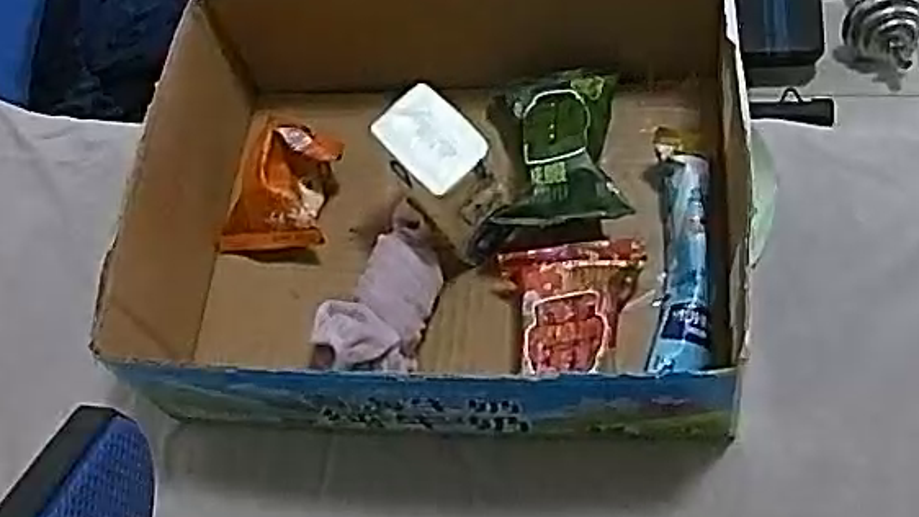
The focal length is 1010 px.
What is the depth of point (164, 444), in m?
0.529
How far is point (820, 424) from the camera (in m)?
0.502
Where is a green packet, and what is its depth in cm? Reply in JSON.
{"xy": [556, 143], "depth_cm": 56.0}
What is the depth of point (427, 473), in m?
0.508
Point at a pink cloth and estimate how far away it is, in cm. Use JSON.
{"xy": [381, 306], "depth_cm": 51.9}
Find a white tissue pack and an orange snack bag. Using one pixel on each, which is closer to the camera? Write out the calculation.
White tissue pack: pixel (430, 143), depth ≈ 52.2 cm
Orange snack bag: pixel (278, 187), depth ≈ 57.6 cm
Depths: 52.2 < 57.6
Answer: white tissue pack
